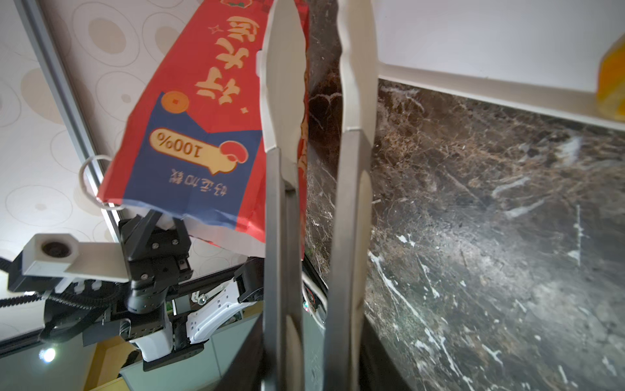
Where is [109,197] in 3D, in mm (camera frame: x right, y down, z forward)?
(-158, 3, 170)

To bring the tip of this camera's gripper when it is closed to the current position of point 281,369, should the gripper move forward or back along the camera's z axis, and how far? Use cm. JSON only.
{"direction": "back", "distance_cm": 2.8}

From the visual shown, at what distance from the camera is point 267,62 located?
0.087 meters

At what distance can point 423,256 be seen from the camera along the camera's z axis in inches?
8.92

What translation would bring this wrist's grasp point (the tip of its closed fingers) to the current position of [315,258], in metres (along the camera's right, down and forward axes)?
(0.007, 0.081, 0.383)

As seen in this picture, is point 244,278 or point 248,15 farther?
point 244,278

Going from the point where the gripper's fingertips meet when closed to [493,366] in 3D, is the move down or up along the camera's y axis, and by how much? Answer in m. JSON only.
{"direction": "down", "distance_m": 0.085}

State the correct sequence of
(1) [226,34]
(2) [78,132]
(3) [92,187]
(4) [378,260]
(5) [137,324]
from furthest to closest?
(3) [92,187] → (2) [78,132] → (5) [137,324] → (4) [378,260] → (1) [226,34]

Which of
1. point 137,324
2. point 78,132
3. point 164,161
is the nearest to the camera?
point 164,161

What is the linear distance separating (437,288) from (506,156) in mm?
131

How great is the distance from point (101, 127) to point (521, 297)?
2.498 feet

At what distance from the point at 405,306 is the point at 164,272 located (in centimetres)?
29.6

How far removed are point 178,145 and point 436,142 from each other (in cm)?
22.4

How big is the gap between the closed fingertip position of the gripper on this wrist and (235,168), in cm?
13.8

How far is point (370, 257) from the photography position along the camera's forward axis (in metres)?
0.304

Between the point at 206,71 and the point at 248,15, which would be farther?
the point at 248,15

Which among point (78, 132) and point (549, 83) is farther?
point (78, 132)

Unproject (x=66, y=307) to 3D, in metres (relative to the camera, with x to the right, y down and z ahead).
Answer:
(-0.284, 0.122, 0.251)

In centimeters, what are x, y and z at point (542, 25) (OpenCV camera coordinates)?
(13.2, -9.1, 12.6)

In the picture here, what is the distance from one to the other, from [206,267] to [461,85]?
87.0 cm

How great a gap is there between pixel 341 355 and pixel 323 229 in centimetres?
35.7

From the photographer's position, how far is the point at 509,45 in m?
0.140

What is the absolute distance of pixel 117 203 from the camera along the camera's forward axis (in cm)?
17.3

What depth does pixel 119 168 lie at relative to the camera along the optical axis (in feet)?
0.565

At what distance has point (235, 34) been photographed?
0.209m

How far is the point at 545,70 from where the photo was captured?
12.8 centimetres

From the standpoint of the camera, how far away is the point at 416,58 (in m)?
0.196
